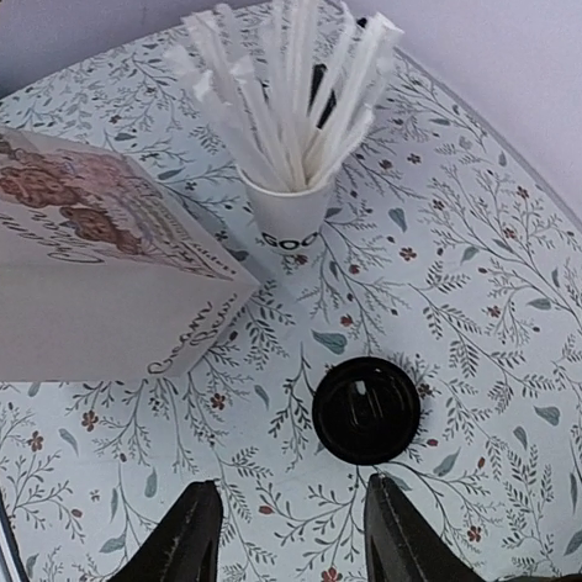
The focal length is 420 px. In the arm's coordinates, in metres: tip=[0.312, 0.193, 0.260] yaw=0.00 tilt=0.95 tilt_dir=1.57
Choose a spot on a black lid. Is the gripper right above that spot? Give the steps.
Black lid: pixel (365, 402)
Spot straight below the gripper: (290, 498)
Gap right in the picture ≈ 0.064 m
Gap up in the picture ≈ 0.077 m
Picture right, in the arm's axes = (cos(yaw), sin(yaw)) = (cos(0.00), sin(0.00)) = (1.000, 0.000)
Picture up, in the arm's axes = (-sin(yaw), cos(yaw)) = (0.000, 1.000)
Move = gap right × picture right + gap up × picture up = 0.064 × (1.000, 0.000) + 0.077 × (0.000, 1.000) = (0.064, 0.077) m
Goal = tip + move = (0.312, 0.193) + (0.064, 0.077) = (0.376, 0.270) m
Length of the move = √(0.064² + 0.077²) = 0.100 m
Lined up (within 0.02 m)? 0.100 ≥ 0.02, so no
